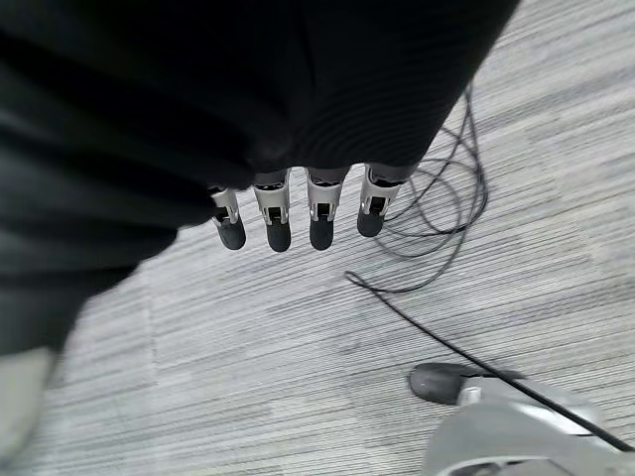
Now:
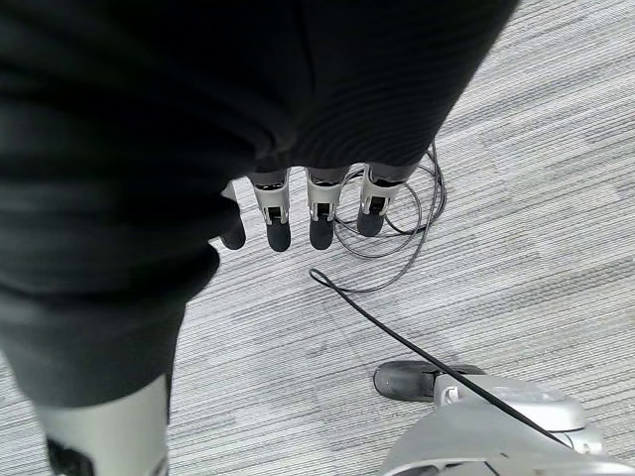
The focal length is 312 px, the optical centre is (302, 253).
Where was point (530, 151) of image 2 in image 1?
[582, 147]
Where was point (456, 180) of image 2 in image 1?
[500, 178]
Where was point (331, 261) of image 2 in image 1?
[365, 260]
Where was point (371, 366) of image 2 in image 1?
[406, 366]
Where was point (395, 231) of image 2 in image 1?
[432, 230]
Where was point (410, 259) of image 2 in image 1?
[448, 259]
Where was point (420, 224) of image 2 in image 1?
[460, 223]
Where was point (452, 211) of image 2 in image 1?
[495, 210]
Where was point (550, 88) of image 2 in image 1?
[604, 81]
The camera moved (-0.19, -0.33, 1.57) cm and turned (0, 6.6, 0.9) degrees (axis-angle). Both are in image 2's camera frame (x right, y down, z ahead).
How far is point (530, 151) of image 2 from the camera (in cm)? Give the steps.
Match in image 1: (582, 147)
Lens distortion: small
With the camera's turn undone = (582, 147) rotated by (0, -6.6, -0.9) degrees = (521, 153)
Disparity in x = 521 - 530 = -9 px, too small to triangulate
Depth by eye ≈ 57.4 cm
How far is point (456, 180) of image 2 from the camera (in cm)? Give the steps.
Match in image 1: (500, 178)
Lens distortion: small
With the camera's turn undone = (500, 178) rotated by (0, -6.6, -0.9) degrees = (452, 180)
Disparity in x = 452 - 456 = -4 px, too small to triangulate
Depth by eye ≈ 59.9 cm
